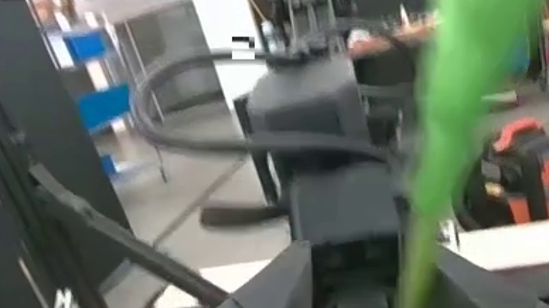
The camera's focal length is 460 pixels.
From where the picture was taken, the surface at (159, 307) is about 638mm away.
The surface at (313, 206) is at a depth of 189mm.
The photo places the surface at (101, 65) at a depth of 4303mm.
